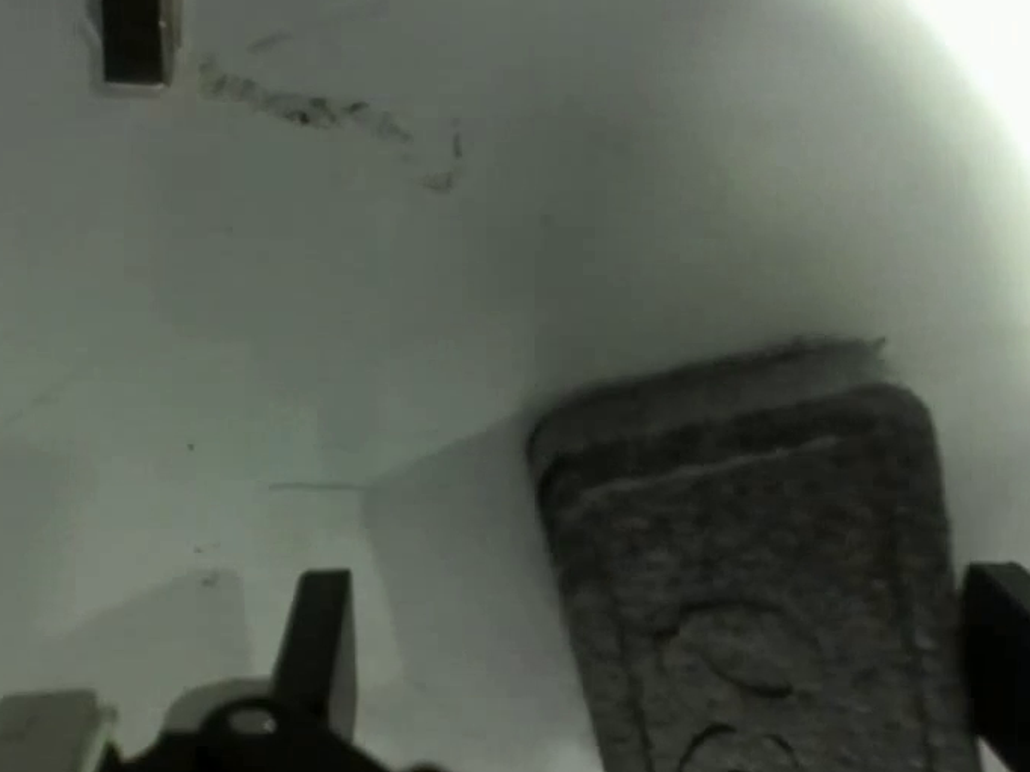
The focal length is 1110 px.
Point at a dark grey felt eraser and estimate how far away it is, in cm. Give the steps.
Position in the image: (740, 502)
Opposite edges: (575, 648), (953, 595)
Size in the image = √((953 − 575)² + (648 − 595)²) = 382 px
Real size ≈ 4.9 cm
Distance from the camera = focal length × real size / size in the image = 1110 × 4.9 / 382 = 14.2 cm
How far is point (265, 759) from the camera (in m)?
0.106
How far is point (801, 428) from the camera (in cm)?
14.0
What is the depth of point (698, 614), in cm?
14.7
